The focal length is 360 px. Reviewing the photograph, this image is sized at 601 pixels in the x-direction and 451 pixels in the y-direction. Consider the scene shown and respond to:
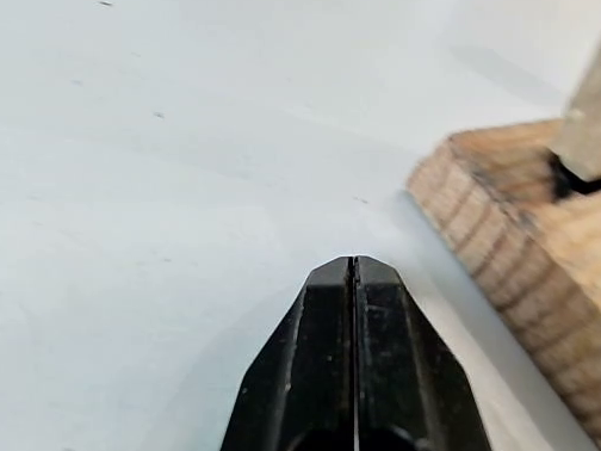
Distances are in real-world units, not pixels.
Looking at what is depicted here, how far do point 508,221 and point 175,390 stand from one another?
8.8 cm

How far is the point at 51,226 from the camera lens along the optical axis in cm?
9.2

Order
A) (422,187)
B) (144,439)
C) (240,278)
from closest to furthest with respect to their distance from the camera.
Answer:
(144,439), (240,278), (422,187)

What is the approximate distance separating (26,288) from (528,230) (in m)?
0.115

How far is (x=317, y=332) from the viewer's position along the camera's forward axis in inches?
2.70

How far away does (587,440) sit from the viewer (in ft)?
0.261

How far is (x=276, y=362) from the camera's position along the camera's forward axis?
0.067 meters

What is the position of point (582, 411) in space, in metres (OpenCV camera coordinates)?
(0.071, 0.047, 0.081)

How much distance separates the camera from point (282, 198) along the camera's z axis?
111mm

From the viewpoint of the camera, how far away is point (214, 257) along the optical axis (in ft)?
0.312

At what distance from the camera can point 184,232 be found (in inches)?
3.85

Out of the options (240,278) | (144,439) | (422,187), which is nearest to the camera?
(144,439)

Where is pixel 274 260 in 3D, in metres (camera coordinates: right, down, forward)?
(-0.007, 0.010, 0.098)

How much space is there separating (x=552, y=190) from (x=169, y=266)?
4.31 inches

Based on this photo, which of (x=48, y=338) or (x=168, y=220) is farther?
(x=168, y=220)

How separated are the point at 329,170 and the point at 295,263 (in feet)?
0.126

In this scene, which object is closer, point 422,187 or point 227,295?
point 227,295

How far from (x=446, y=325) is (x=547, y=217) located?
0.137 feet

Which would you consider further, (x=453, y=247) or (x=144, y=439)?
(x=453, y=247)

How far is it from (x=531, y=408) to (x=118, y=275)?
104mm

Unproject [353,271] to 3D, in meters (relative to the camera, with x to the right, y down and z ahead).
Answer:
(0.014, 0.012, 0.093)

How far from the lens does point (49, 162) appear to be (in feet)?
0.335

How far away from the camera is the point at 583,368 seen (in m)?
0.079
